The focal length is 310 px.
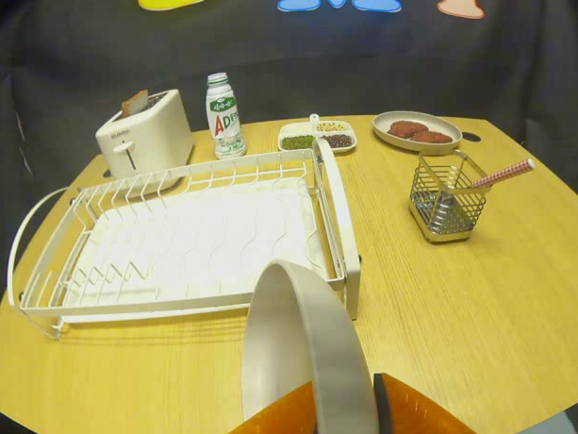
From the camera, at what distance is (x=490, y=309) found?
250mm

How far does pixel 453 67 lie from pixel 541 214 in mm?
709

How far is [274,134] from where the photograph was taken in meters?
0.680

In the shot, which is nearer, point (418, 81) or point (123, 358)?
point (123, 358)

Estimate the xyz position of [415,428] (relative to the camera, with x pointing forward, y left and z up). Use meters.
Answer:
(0.070, -0.037, -0.077)

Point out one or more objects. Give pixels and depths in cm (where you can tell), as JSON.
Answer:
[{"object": "plate", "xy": [313, 359]}, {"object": "dish rack", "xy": [182, 237], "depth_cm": 41.0}, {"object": "desk", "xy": [502, 312], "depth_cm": 24.4}]

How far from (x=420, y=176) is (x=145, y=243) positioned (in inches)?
15.28

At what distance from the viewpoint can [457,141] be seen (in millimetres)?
534

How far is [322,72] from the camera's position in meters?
0.795

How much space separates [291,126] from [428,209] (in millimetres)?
417

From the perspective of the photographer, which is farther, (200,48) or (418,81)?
(418,81)

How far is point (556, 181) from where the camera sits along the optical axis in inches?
17.82

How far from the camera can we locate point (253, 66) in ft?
2.489

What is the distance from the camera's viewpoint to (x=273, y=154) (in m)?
0.422

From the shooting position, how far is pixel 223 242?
391 millimetres

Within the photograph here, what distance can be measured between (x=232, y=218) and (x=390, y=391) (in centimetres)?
36.1

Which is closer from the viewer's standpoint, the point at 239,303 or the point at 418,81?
the point at 239,303

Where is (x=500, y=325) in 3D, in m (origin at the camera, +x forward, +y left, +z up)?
(0.232, -0.203, -0.118)
